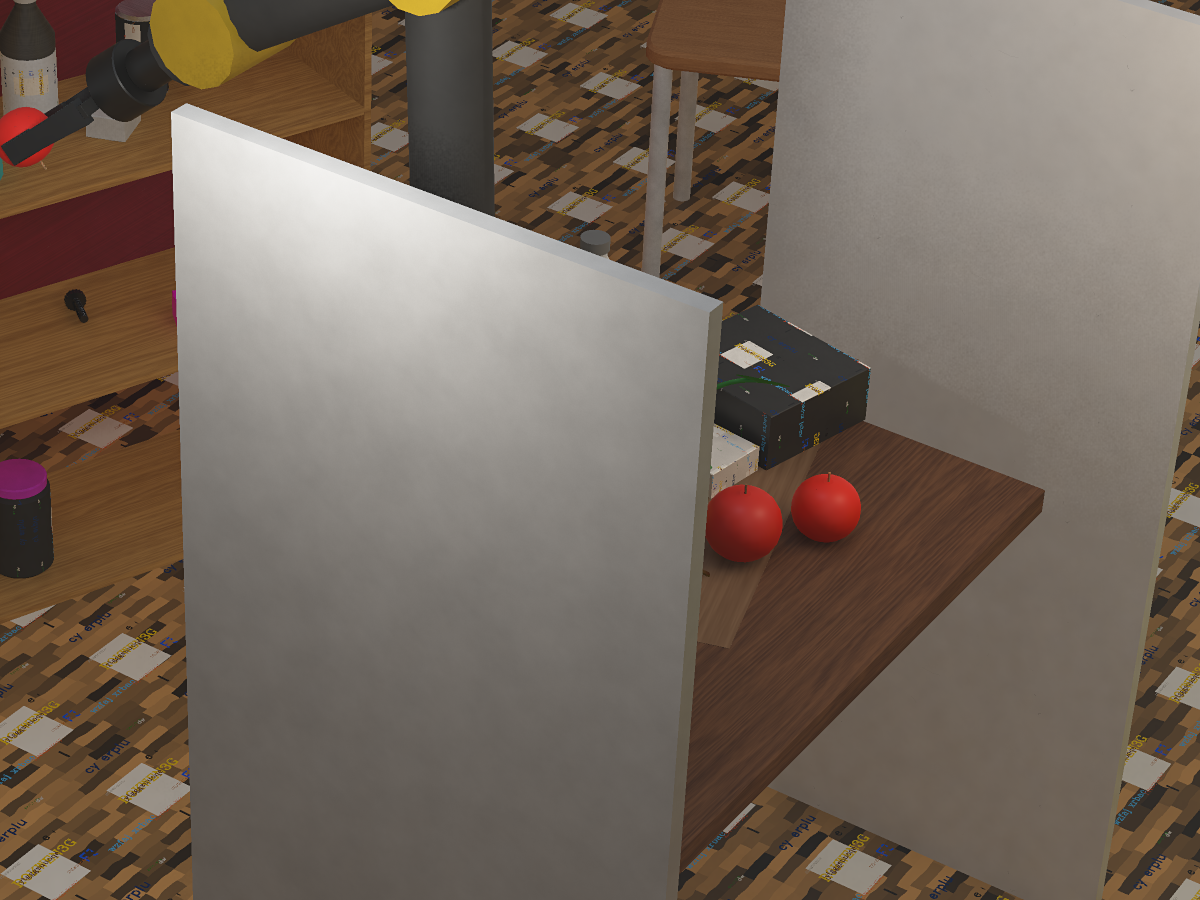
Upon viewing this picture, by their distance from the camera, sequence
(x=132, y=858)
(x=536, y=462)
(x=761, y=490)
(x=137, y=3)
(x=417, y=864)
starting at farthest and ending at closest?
1. (x=137, y=3)
2. (x=132, y=858)
3. (x=761, y=490)
4. (x=417, y=864)
5. (x=536, y=462)

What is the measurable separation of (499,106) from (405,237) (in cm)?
307.1

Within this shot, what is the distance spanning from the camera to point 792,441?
11.036 ft

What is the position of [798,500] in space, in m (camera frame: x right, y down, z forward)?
(0.192, 0.049, 3.232)

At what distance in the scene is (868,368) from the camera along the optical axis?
3.404 m

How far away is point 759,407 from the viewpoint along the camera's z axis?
10.934 ft

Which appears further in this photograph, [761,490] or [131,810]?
[131,810]

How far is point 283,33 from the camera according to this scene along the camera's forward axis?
10.047 ft

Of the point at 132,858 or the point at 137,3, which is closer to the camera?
the point at 132,858

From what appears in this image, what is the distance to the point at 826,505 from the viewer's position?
10.551 feet

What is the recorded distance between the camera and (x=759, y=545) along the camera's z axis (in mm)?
3185

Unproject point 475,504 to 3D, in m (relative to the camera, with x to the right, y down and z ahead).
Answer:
(-0.103, 0.045, 2.756)

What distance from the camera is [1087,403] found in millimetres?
3668

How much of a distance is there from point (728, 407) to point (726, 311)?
5.979 feet

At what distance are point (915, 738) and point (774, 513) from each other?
915 mm

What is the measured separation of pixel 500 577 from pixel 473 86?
454 mm

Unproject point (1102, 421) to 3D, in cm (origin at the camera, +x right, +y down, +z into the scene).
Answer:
(55.1, -3.1, 366.8)

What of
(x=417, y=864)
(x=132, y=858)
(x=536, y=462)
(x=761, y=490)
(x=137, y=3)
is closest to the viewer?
(x=536, y=462)

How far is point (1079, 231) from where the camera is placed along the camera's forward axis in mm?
3573

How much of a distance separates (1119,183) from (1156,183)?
4.3 centimetres

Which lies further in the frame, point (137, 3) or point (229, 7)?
point (137, 3)

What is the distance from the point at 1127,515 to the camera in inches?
145.92

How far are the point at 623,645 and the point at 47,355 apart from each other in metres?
1.843
